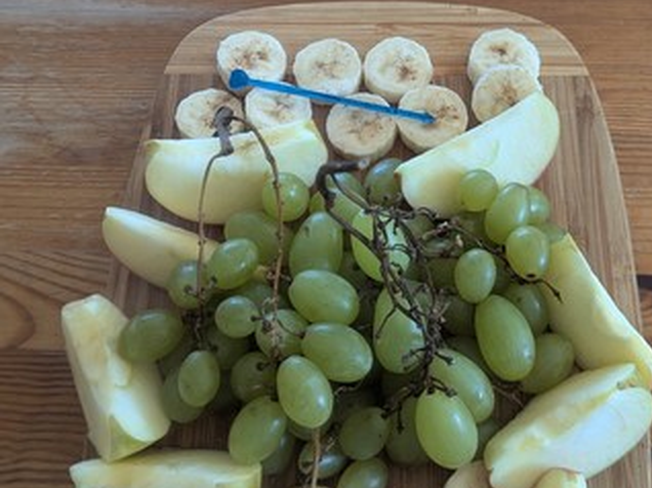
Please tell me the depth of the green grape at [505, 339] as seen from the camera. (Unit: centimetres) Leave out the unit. 55
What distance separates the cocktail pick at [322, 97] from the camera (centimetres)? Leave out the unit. 63
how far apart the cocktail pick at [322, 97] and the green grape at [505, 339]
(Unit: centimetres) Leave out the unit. 14
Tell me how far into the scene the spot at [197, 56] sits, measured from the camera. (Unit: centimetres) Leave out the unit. 66
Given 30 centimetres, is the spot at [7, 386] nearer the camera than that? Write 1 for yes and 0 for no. 0
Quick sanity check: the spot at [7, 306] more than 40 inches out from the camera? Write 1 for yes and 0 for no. 0
